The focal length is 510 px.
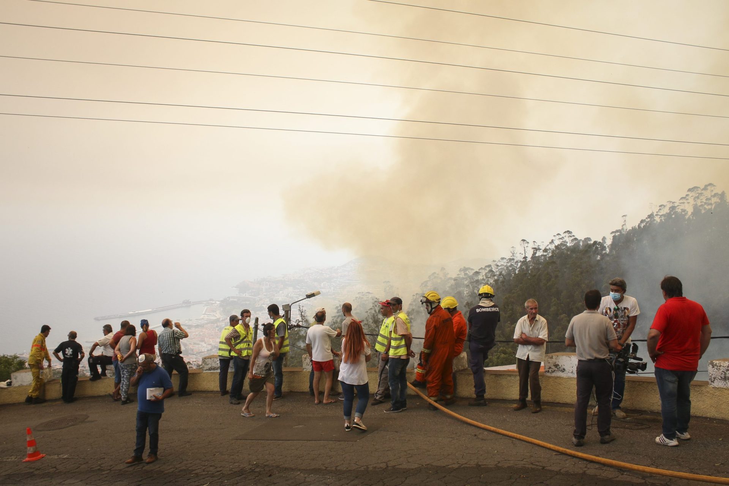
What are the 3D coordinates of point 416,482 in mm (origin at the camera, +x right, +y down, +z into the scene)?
(504, 2309, 4918)

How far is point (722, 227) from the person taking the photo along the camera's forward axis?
242 ft

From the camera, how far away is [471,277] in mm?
73312

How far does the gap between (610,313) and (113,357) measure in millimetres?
9295

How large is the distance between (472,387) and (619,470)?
356 cm

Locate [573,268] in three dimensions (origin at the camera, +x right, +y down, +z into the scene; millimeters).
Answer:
(26658, 3269, 64938)

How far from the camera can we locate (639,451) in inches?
207

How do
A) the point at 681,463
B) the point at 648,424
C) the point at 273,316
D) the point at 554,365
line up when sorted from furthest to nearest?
the point at 273,316, the point at 554,365, the point at 648,424, the point at 681,463

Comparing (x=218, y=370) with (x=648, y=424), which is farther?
(x=218, y=370)

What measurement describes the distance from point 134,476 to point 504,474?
405 centimetres

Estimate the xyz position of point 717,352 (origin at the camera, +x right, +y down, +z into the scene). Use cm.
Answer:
(4406, 1372, 6356)

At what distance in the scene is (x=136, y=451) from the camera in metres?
6.13

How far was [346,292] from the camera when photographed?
71.4 m

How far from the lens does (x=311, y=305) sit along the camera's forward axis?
2379 inches

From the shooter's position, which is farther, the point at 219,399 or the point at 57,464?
the point at 219,399

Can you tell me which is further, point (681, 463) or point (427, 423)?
point (427, 423)

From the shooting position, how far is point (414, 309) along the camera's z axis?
73750mm

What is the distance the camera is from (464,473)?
5.04 metres

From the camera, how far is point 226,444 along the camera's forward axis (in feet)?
22.0

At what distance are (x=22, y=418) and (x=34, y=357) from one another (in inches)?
56.9

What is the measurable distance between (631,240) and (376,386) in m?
73.6

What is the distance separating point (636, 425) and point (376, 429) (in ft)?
10.6

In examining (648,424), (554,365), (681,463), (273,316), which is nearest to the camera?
(681,463)
